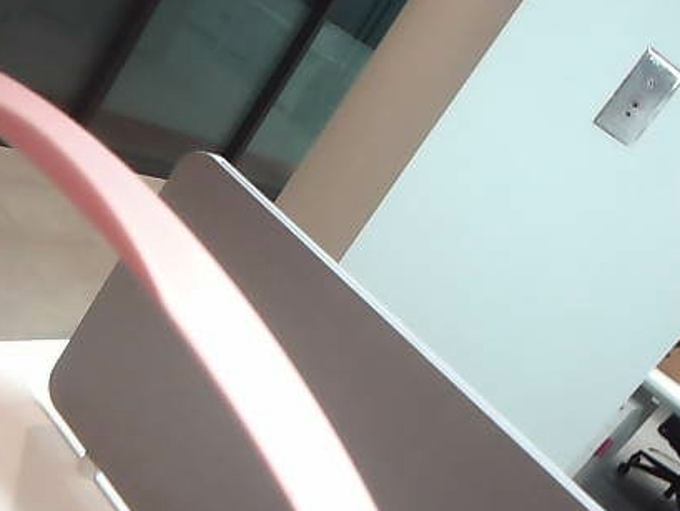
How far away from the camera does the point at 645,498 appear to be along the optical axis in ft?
12.750

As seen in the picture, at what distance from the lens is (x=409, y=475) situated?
0.590 meters

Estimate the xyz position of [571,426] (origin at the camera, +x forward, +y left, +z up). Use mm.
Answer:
(2209, -680, -504)

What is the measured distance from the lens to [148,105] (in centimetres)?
371.1

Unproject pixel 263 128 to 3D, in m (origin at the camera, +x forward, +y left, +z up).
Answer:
(4.303, 0.433, 0.717)

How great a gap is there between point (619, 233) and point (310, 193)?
92.0 cm

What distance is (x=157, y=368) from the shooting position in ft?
2.418

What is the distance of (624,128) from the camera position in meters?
1.901

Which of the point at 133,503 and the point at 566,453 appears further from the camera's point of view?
the point at 566,453

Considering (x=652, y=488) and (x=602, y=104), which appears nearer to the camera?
(x=602, y=104)

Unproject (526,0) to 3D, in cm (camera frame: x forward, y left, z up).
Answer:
(175.7, -43.3, 59.2)

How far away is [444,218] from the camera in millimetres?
1929

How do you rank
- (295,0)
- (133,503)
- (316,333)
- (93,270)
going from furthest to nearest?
(295,0) → (93,270) → (133,503) → (316,333)

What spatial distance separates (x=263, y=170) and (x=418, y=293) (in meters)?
2.679

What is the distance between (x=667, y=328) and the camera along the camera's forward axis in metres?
2.125

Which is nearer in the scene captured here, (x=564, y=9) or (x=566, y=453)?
(x=564, y=9)

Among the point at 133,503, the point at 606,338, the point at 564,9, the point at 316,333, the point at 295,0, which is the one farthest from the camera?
the point at 295,0

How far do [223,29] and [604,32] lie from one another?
7.823 feet

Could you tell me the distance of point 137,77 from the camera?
357.4 centimetres

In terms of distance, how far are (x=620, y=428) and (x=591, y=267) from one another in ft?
5.680

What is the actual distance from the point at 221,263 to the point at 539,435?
1.731m

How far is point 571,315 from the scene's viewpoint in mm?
2070

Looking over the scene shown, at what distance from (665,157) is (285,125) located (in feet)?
9.119
